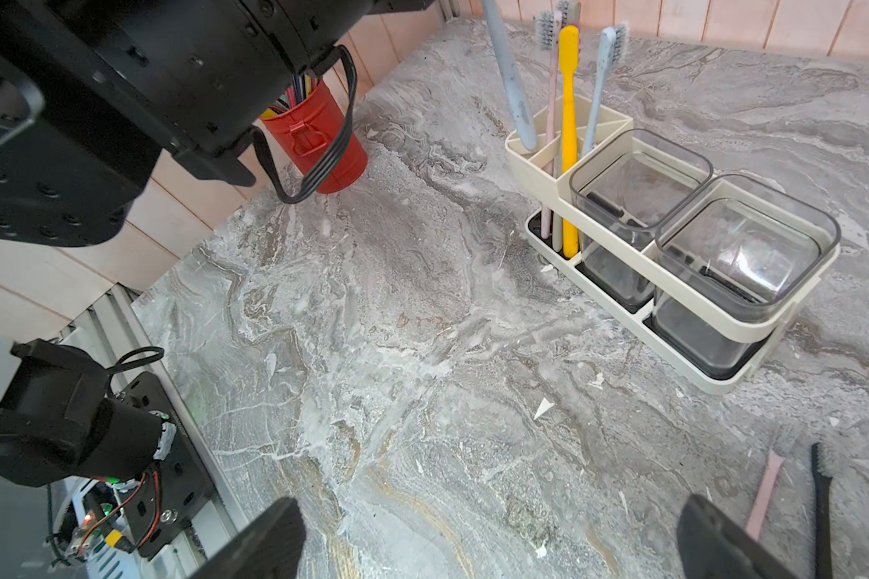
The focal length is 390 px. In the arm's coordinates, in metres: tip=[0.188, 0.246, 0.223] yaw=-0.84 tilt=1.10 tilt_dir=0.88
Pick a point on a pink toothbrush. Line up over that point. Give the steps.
Pink toothbrush: at (764, 498)
Spot straight below the gripper: (579, 569)
Gap right in the image ≈ 0.124 m
Gap up in the image ≈ 0.037 m
Image right, in the arm's axes = (cos(yaw), sin(yaw)) = (cos(-0.84), sin(-0.84)) = (0.667, -0.745)
Image up, in the arm's axes = (-sin(yaw), cos(yaw)) = (0.745, 0.667)
Move = gap right * image right + gap up * image up = 0.124 * (0.667, -0.745) + 0.037 * (0.745, 0.667) = (0.110, -0.068) m
New position = tip + move = (0.188, 0.246) + (0.110, -0.068) = (0.298, 0.178) m
Distance to move = sqrt(0.110^2 + (-0.068)^2) = 0.129 m
Lined up to begin with (within 0.02 m)? 0.129 >= 0.02, so no
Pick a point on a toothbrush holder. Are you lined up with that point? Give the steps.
Toothbrush holder: at (760, 331)
Spot straight below the gripper: (579, 569)
Gap right in the image ≈ 0.121 m
Gap up in the image ≈ 0.101 m
Image right, in the arm's axes = (cos(yaw), sin(yaw)) = (cos(-0.84), sin(-0.84)) = (0.667, -0.745)
Image up, in the arm's axes = (-sin(yaw), cos(yaw)) = (0.745, 0.667)
Move = gap right * image right + gap up * image up = 0.121 * (0.667, -0.745) + 0.101 * (0.745, 0.667) = (0.156, -0.023) m
New position = tip + move = (0.188, 0.246) + (0.156, -0.023) = (0.344, 0.223) m
Distance to move = sqrt(0.156^2 + (-0.023)^2) = 0.158 m
Lined up (within 0.02 m)? 0.158 >= 0.02, so no
